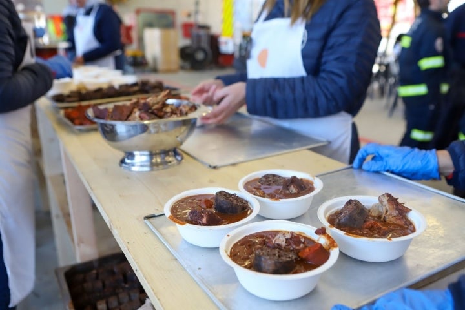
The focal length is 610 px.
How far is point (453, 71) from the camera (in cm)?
280.5
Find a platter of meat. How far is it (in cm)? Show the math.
Position in the image: (109, 93)
Opposite edges: (50, 100), (176, 88)
Size in the image = sqrt((176 - 50)^2 + (100 - 88)^2) = 127 px
True size: about 46.9 cm
Depth = focal length * true size / size in the image = 610 * 46.9 / 127 = 225.3 cm
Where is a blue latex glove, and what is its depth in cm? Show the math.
Position in the image: (399, 161)
Opposite edges: (356, 155), (438, 166)
Size in the image = sqrt((438 - 356)^2 + (166 - 155)^2) = 83 px
True size: about 20.1 cm
Depth = focal length * true size / size in the image = 610 * 20.1 / 83 = 147.7 cm
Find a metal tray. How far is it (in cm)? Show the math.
Position in the image: (243, 141)
Opposite edges: (179, 146), (327, 141)
Size in the image = sqrt((327 - 179)^2 + (146 - 141)^2) = 148 px
True size: about 42.4 cm
Depth = focal length * true size / size in the image = 610 * 42.4 / 148 = 174.8 cm
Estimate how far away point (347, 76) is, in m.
1.671
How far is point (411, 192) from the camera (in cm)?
139.6
